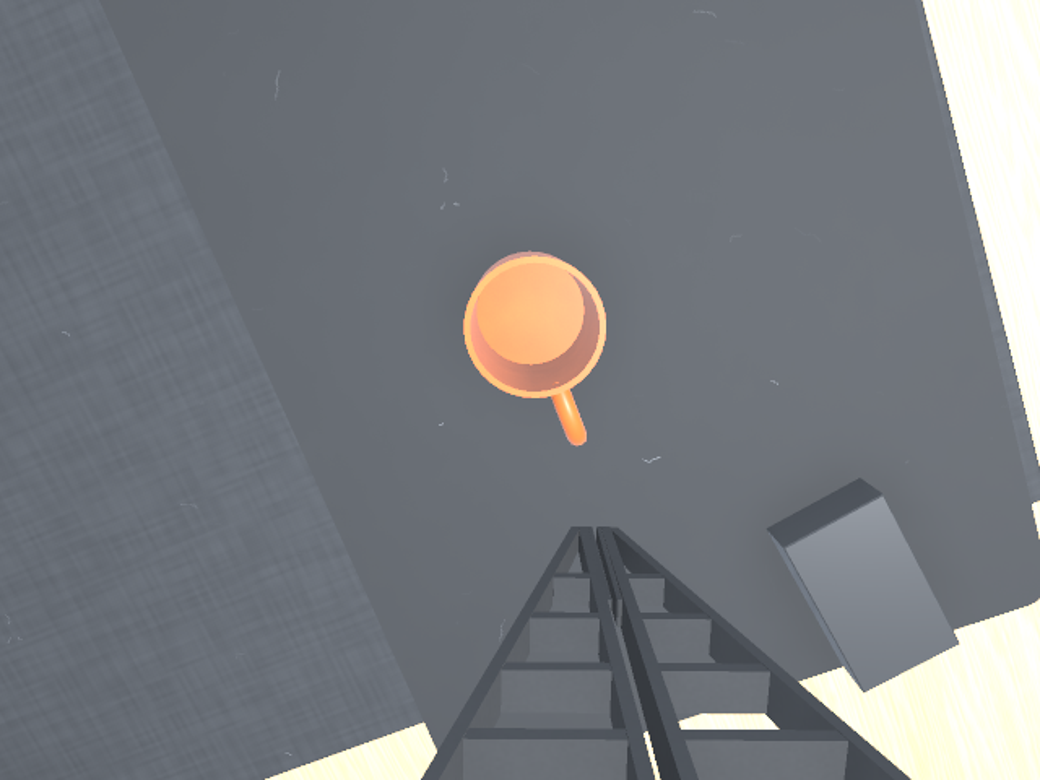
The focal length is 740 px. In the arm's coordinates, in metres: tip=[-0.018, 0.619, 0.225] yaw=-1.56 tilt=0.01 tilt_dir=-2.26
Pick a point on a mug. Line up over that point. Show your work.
Mug: at (537, 330)
Going straight down, the gripper lands at: (539, 341)
Offset right in the picture ≈ -0.001 m
Offset up in the picture ≈ 0.007 m
Picture right, in the arm's axes = (cos(yaw), sin(yaw)) = (cos(-1.56), sin(-1.56)) = (0.011, -1.000)
Picture up, in the arm's axes = (-sin(yaw), cos(yaw)) = (1.000, 0.011)
Move = offset right · picture right + offset up · picture up = -0.001 · (0.011, -1.000) + 0.007 · (1.000, 0.011) = (0.007, 0.001) m
Goal = tip + move = (-0.018, 0.619) + (0.007, 0.001) = (-0.011, 0.620) m
Length of the move = √(0.007² + 0.001²) = 0.007 m
Already lined up (within 0.02 m)? 0.007 < 0.02, so yes
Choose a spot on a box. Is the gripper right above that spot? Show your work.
Box: at (863, 584)
Going straight down, the gripper lands at: (539, 341)
Offset right in the picture ≈ 0.187 m
Offset up in the picture ≈ -0.134 m
Picture right, in the arm's axes = (cos(yaw), sin(yaw)) = (cos(-1.56), sin(-1.56)) = (0.011, -1.000)
Picture up, in the arm's axes = (-sin(yaw), cos(yaw)) = (1.000, 0.011)
Move = offset right · picture right + offset up · picture up = 0.187 · (0.011, -1.000) + (-0.134) · (1.000, 0.011) = (-0.132, -0.188) m
Goal = tip + move = (-0.018, 0.619) + (-0.132, -0.188) = (-0.150, 0.431) m
Length of the move = √((-0.132)² + (-0.188)²) = 0.230 m
Lined up (within 0.02 m)? 0.230 ≥ 0.02, so no
